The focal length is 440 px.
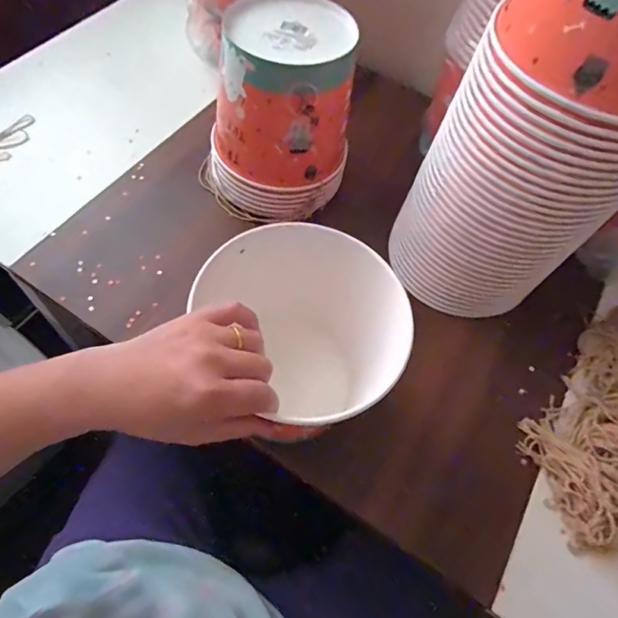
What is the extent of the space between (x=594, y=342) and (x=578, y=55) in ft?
0.998

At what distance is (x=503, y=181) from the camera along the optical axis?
1.306 feet

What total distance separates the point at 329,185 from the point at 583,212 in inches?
10.22

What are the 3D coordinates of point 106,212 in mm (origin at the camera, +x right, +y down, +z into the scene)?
(-240, -114, 506)

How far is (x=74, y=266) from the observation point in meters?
0.461

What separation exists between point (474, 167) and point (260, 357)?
0.264m

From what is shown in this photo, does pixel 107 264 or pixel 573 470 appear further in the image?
pixel 107 264

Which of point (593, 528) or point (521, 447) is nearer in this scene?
point (593, 528)

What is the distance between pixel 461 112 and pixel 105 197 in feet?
1.315

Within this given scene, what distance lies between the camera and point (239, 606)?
0.459 meters

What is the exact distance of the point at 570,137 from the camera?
0.350 metres

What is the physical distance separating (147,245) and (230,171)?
0.128 metres

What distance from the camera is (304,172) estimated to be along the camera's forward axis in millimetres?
485

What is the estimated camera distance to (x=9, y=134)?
545 mm

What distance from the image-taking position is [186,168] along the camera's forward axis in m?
0.553

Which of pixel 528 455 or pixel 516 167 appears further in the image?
pixel 528 455

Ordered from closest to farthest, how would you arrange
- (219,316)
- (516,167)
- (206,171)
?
(219,316) → (516,167) → (206,171)

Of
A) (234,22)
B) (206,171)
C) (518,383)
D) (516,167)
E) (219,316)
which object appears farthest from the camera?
(206,171)

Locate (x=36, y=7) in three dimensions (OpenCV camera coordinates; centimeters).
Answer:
(-57.2, -63.1, 88.8)

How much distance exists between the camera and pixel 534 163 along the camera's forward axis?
0.378 meters

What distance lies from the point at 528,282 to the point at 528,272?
15 millimetres

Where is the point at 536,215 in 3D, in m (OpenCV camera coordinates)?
(0.199, -0.083, 0.408)

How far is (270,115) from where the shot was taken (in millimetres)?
429
